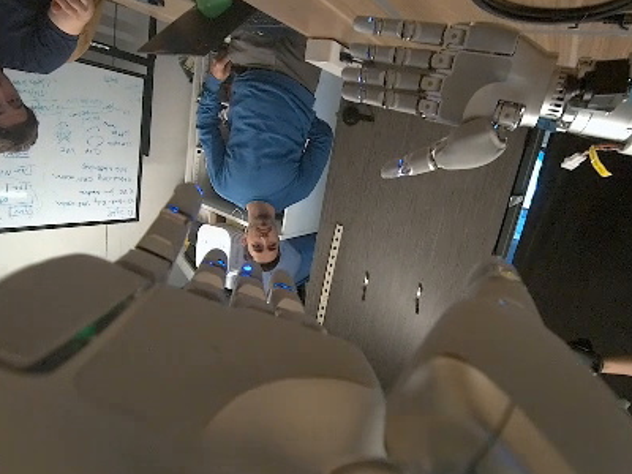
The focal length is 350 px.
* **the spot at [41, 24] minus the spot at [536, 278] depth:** -33 cm
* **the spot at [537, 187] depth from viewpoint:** 140 cm
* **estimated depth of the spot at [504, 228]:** 146 cm
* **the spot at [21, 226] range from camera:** 165 cm
